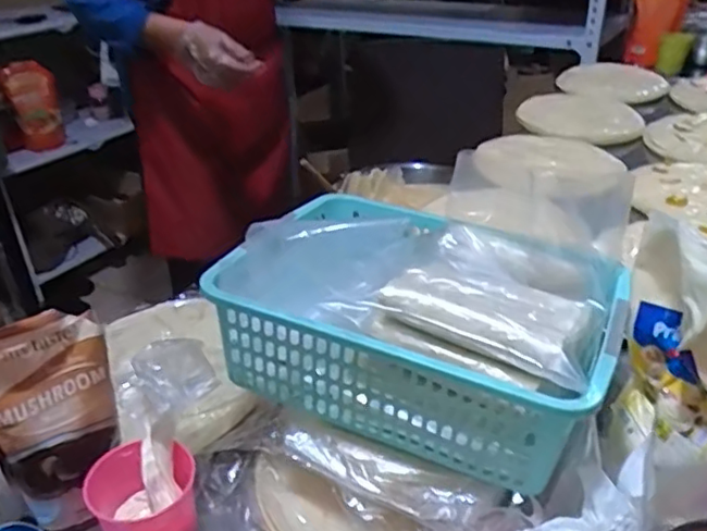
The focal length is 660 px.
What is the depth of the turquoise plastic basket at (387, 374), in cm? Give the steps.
Opposite edges: (213, 266), (602, 404)
True size ≈ 35.2 cm
Size in pixels = sqrt((602 - 213)^2 + (404 - 266)^2) = 413 px
Distance = focal length * true size / size in pixels = 660 * 35.2 / 413 = 56.3 cm
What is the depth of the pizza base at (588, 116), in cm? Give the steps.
Opposite edges: (515, 111), (645, 127)
True size ≈ 22.3 cm
Size in pixels = sqrt((645 - 515)^2 + (127 - 111)^2) = 131 px
Distance = focal length * true size / size in pixels = 660 * 22.3 / 131 = 112.4 cm
